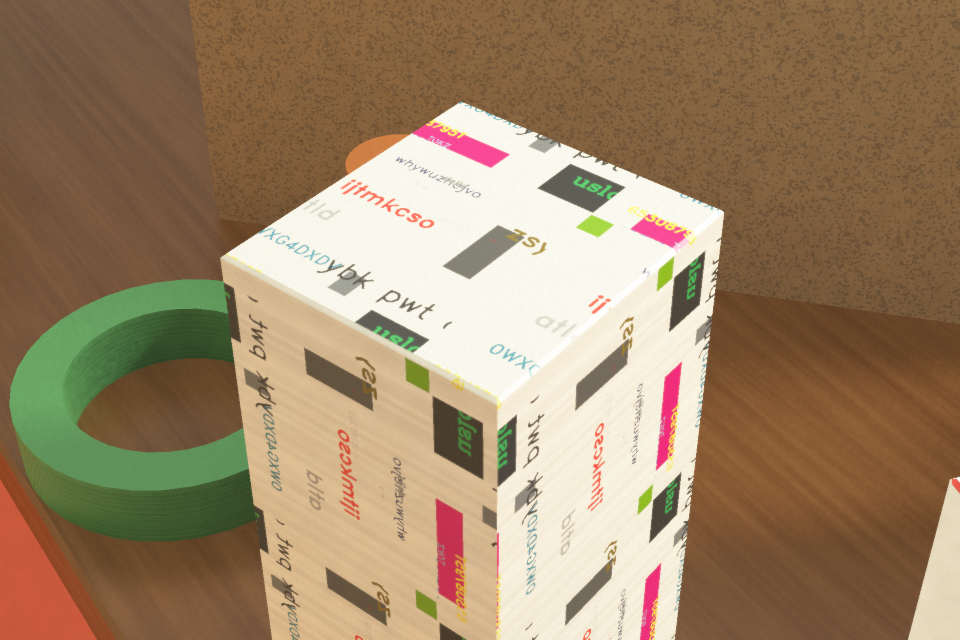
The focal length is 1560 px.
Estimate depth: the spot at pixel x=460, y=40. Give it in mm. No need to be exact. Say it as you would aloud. Five hundred seventy-six millimetres
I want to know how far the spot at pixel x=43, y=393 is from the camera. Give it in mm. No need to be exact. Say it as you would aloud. Five hundred thirty-six millimetres
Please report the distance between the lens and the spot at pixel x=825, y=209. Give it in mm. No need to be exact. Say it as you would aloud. Five hundred eighty-four millimetres
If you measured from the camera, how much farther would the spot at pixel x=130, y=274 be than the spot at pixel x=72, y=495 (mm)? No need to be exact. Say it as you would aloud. One hundred seventeen millimetres
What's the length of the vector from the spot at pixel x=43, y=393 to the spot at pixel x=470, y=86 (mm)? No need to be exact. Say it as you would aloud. One hundred ninety-two millimetres
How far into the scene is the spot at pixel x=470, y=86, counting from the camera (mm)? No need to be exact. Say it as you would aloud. Five hundred eighty-eight millimetres
